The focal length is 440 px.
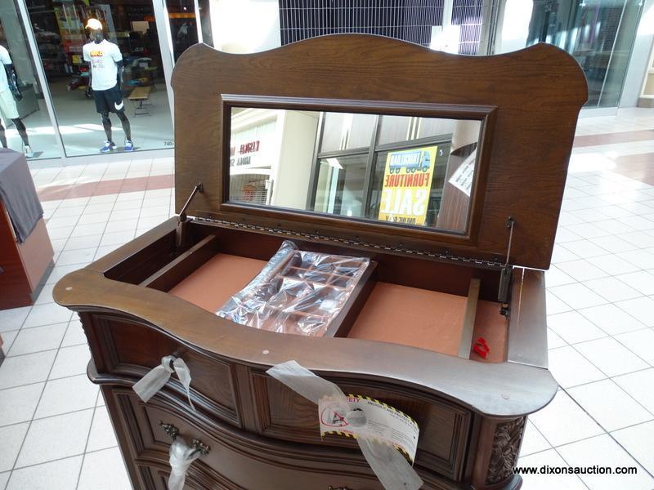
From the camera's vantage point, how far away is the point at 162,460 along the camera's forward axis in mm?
1190

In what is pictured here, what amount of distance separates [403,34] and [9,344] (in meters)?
5.91

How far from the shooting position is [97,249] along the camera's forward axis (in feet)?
11.6

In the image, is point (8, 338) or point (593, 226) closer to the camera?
point (8, 338)

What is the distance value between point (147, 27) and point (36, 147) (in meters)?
2.23

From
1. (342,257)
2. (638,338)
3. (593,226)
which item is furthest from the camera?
(593,226)

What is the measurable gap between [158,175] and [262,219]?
182 inches

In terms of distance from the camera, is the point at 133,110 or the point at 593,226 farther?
the point at 133,110

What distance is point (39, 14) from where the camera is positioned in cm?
527

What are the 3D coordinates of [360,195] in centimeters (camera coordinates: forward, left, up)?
(119, -9, 13)

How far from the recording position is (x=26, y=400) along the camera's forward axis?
2094mm

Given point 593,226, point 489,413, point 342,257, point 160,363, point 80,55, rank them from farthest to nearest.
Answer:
point 80,55, point 593,226, point 342,257, point 160,363, point 489,413

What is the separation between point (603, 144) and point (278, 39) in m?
4.67

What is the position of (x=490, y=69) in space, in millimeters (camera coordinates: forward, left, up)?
(951, -354, 381)

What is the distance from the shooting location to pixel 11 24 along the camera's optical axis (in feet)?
17.0

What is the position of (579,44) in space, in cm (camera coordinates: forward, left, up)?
(761, -439, 349)

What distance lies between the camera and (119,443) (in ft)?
3.95

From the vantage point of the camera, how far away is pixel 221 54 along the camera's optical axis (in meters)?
1.20

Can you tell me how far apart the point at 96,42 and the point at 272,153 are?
5.56 metres

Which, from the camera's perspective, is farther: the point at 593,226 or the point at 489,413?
the point at 593,226

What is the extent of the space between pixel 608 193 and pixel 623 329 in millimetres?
2450

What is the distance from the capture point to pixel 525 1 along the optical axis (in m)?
6.59

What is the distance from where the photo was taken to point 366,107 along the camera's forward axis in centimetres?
107
